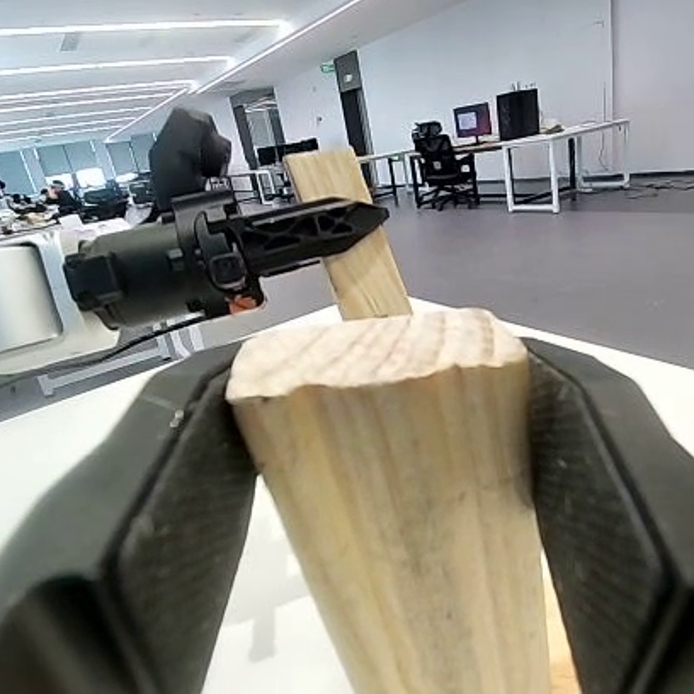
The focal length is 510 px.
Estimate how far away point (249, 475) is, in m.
0.084
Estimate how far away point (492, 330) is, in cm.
8.7
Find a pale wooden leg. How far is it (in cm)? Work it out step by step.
Location: (385, 426)
Opposite edges: (283, 517), (529, 500)
Apparent size = √((529 − 283)² + (517 − 500)²) = 247 px
Physical size ≈ 4.1 cm
Depth = focal length × physical size ÷ apparent size = 510 × 4.1 ÷ 247 = 8.5 cm
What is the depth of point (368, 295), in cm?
26.3
